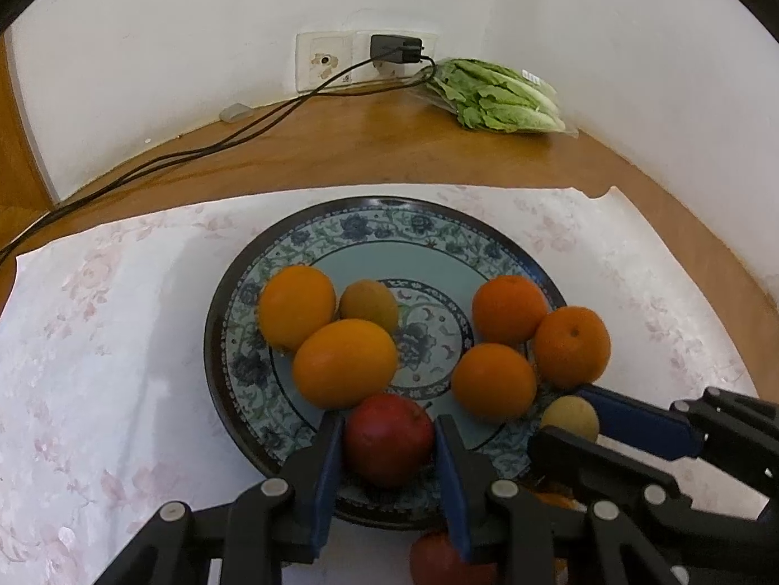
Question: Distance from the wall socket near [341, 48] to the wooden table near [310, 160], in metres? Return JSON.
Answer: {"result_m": 0.249}

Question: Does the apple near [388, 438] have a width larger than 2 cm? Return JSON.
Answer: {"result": true}

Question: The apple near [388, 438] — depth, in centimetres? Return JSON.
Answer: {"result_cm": 10.4}

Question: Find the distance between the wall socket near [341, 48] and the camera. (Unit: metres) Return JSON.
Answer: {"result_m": 0.345}

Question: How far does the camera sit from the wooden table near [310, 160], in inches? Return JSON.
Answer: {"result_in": 10.6}

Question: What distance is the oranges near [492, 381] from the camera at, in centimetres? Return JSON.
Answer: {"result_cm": 12.3}

